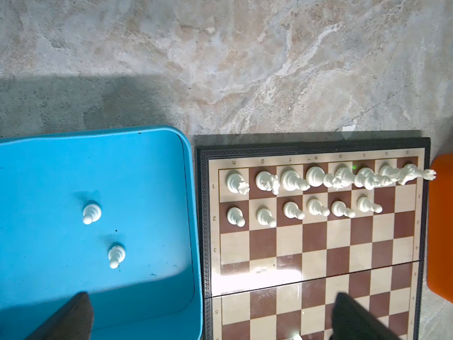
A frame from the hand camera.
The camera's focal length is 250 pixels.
### need to line the fingers up with the white pawn near [292, 212], which way, left or right?
right

### What's the distance between the gripper's fingertips and the board near [274, 274]?
20.3 centimetres

### Robot, how far forward along the gripper's pointing direction is the white pawn near [292, 212] from your fingertips?
14.5 centimetres

